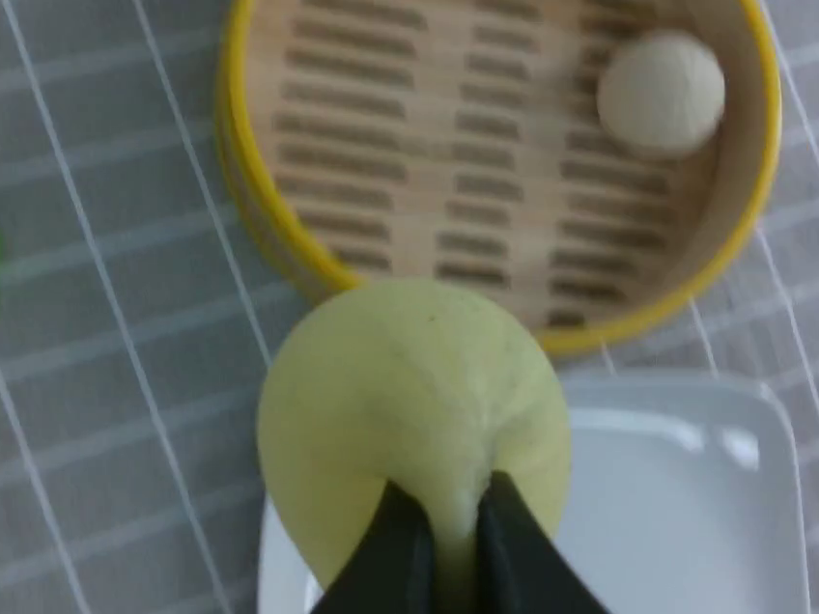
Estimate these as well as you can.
Q1. Nudging the off-white bun at [663, 83] so it sits further from the image's vertical centre line means moving it which way, right or left? Answer in JSON.
A1. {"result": "right"}

Q2. Reading the image from left to right, which do you come to first, the off-white bun at [663, 83] or the yellow bun at [410, 400]? Answer in JSON.
A2. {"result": "the yellow bun"}

Q3. If this were one lens of a stereo pair, which would show the larger disparity between left and right images: the off-white bun at [663, 83] or the yellow bun at [410, 400]? Answer in JSON.
A3. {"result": "the yellow bun"}

Q4. Would the yellow bun at [410, 400] have a smaller row number than the off-white bun at [663, 83] in an image array where row 0 is the top? Answer in JSON.
A4. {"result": "no"}

